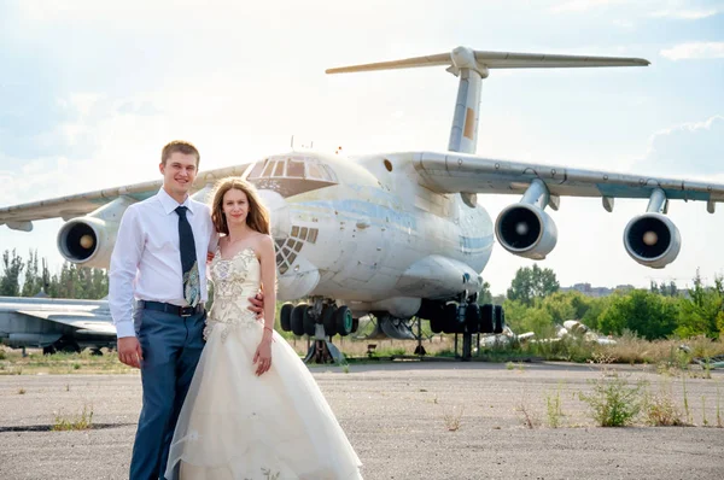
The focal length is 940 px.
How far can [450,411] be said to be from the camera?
812cm

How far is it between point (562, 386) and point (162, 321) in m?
7.87

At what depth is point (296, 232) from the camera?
14266 mm

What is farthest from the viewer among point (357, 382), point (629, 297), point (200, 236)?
point (629, 297)

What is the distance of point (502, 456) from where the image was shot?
549 cm

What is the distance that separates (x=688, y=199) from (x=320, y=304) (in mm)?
7021

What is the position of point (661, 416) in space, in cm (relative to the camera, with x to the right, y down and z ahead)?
(230, 136, 723)

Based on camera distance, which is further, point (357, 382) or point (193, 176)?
point (357, 382)

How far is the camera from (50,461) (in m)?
5.24

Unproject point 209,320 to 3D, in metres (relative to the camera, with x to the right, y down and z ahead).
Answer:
(-0.75, 0.40, 4.66)

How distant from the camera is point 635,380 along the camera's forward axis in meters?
12.5

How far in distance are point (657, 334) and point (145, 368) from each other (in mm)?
47526

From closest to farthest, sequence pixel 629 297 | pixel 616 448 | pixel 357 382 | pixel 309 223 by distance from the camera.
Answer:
1. pixel 616 448
2. pixel 357 382
3. pixel 309 223
4. pixel 629 297

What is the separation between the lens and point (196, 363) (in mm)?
4480

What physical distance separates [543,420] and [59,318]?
75.9 ft

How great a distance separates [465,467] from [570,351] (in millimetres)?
14826

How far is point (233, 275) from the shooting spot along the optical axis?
4.62 meters

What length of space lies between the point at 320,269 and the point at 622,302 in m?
39.7

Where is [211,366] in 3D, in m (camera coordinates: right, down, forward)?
(-0.70, 0.59, 4.40)

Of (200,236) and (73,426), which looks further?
(73,426)

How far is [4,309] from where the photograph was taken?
28.0 metres

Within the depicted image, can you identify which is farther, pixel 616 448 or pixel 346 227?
pixel 346 227

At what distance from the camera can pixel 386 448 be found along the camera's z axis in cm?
584
